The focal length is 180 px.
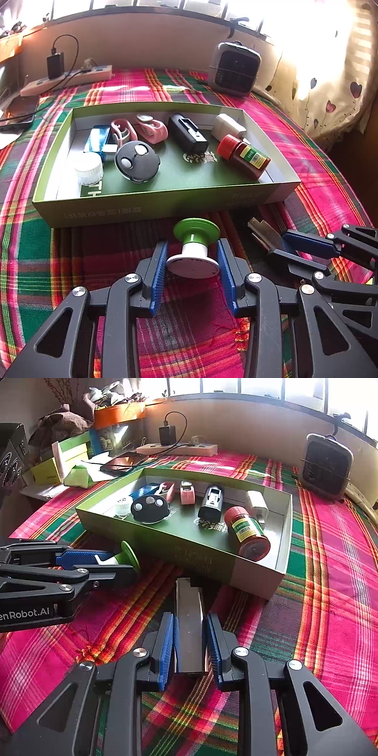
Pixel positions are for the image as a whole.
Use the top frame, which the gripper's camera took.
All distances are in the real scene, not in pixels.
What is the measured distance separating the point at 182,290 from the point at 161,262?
0.04 m

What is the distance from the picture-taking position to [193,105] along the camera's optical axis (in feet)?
0.73

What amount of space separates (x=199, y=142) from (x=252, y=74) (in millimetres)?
315

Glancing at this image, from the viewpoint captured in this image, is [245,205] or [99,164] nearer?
[99,164]

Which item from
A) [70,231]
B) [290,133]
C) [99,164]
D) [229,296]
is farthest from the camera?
[290,133]

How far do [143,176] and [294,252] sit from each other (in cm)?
15.3

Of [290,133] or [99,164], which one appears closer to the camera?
[99,164]

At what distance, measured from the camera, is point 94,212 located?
0.11m

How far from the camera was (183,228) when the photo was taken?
0.12 meters

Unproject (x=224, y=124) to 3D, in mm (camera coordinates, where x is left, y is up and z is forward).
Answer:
(-44, 80, 210)

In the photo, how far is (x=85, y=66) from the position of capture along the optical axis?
0.32m

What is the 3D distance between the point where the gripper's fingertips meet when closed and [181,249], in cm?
1.0

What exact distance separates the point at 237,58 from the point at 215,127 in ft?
0.84

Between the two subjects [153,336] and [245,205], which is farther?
[245,205]

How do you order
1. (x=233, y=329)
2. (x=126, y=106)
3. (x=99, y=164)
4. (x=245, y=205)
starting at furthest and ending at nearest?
(x=126, y=106) > (x=245, y=205) > (x=99, y=164) > (x=233, y=329)

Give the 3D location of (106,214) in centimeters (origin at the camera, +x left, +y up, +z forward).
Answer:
(5.9, -1.7, 11.8)

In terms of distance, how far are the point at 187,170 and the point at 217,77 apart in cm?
31.0

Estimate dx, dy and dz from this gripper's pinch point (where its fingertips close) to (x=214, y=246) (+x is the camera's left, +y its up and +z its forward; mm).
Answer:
(-19, -4, 7)

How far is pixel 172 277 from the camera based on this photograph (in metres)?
0.12

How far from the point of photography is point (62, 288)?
9.0cm

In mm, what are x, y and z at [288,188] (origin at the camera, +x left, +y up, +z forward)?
(-103, 1, 166)

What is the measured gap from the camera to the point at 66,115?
21.8 cm

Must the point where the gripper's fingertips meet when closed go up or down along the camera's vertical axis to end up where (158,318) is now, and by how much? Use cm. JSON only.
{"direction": "down", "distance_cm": 4.4}

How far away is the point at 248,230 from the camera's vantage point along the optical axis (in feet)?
0.51

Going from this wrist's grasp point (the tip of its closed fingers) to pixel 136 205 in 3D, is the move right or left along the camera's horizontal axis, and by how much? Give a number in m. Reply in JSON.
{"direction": "left", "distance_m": 0.038}

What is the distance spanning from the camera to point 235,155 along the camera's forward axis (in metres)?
0.19
